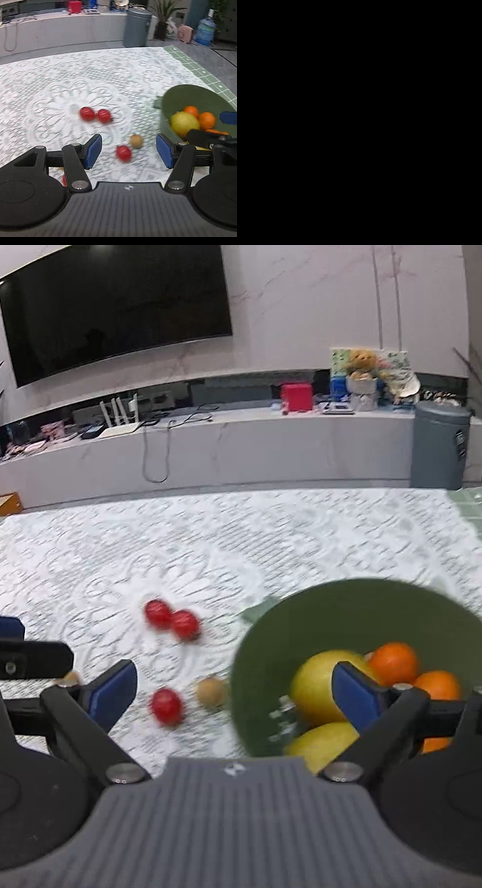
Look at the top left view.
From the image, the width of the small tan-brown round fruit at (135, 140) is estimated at 2.6 centimeters.
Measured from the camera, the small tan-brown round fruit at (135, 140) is 30.5 centimeters away.
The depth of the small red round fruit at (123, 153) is 27.8 centimeters.
